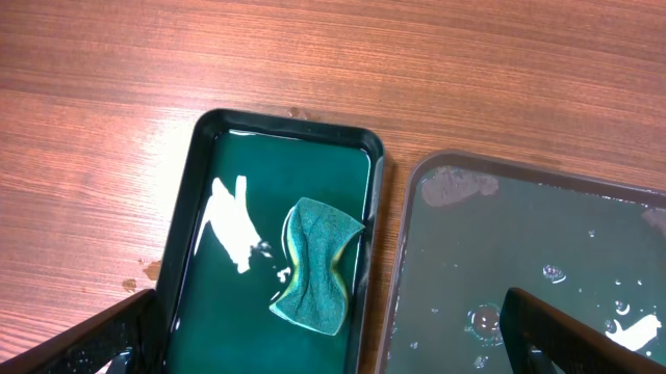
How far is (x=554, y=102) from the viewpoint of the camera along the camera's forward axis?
0.379m

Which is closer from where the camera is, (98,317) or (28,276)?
(98,317)

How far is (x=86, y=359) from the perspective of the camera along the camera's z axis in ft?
0.217

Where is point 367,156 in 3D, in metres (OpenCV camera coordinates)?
(0.036, -0.033, 0.359)

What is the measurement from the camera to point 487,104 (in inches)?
14.90

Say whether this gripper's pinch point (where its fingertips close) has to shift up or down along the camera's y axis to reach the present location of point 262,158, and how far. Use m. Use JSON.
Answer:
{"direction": "up", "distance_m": 0.065}

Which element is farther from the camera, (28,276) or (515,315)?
(28,276)

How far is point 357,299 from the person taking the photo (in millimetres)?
322

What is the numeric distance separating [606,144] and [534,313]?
0.391 metres

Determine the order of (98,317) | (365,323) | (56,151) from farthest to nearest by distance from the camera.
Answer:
(56,151), (365,323), (98,317)

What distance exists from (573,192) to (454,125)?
0.143m

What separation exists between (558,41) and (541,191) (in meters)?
0.188

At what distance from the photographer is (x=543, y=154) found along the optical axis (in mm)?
366

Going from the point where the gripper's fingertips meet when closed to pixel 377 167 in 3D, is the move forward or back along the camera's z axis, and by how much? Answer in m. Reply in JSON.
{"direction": "forward", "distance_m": 0.235}

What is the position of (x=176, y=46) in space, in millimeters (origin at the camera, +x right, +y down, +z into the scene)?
(-185, -167, 394)

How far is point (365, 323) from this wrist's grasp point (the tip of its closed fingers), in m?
0.256

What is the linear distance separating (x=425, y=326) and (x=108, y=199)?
0.350 metres

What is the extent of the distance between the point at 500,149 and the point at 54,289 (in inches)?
19.10

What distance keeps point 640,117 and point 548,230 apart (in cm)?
17.5

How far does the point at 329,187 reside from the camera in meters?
0.354

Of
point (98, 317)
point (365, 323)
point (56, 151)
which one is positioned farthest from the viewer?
point (56, 151)

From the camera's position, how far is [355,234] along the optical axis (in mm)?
316

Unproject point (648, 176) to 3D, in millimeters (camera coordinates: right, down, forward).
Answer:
(340, -13, 361)

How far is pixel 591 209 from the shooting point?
35.0 centimetres

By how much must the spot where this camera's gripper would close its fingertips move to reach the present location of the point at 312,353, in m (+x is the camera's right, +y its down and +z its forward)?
(-0.019, 0.124, 0.225)

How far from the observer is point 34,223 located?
34.9 cm

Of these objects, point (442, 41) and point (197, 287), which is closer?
point (197, 287)
